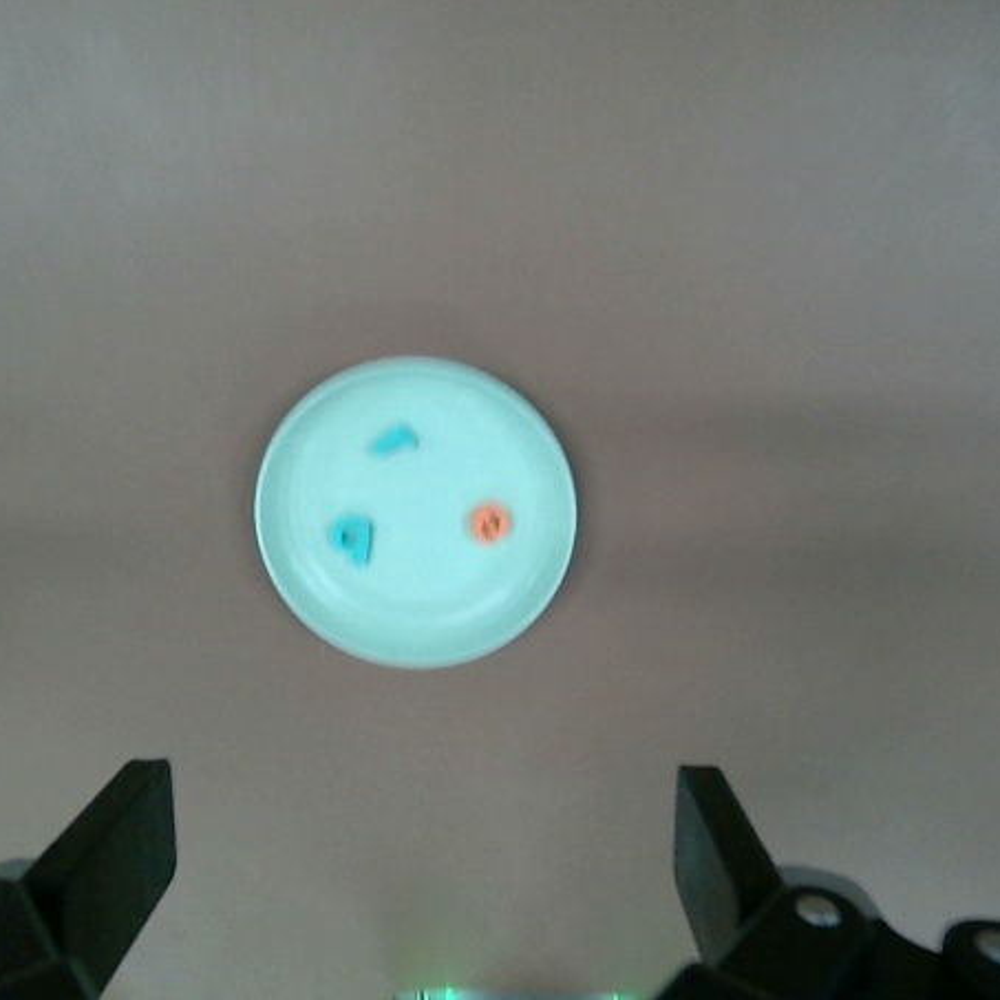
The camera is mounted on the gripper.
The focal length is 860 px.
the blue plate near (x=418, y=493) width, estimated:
19.8 centimeters
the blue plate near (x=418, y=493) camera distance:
54.8 centimeters
